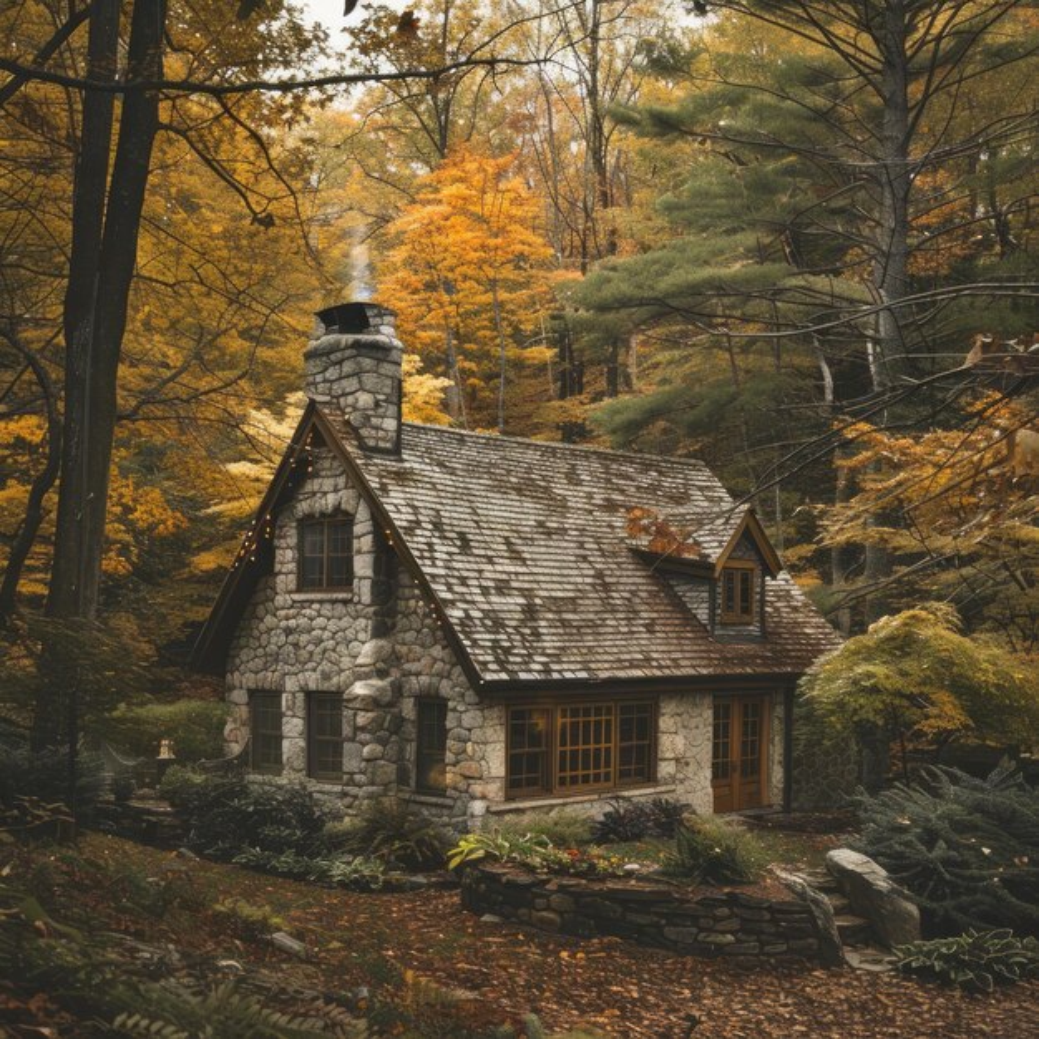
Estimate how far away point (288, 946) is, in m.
8.016
